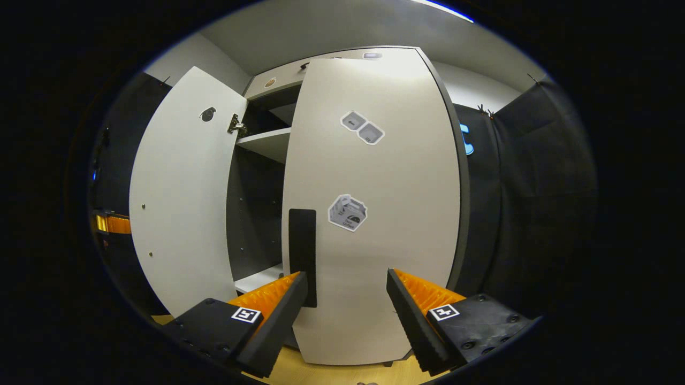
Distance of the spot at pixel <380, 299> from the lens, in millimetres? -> 215 millimetres.
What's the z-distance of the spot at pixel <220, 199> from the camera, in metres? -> 0.34 metres.
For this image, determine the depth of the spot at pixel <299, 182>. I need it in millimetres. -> 256 millimetres.
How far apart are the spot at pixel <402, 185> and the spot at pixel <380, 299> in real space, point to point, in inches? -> 8 inches.
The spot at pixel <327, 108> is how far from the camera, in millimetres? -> 260 millimetres.
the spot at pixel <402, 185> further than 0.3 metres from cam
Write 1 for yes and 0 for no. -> 0
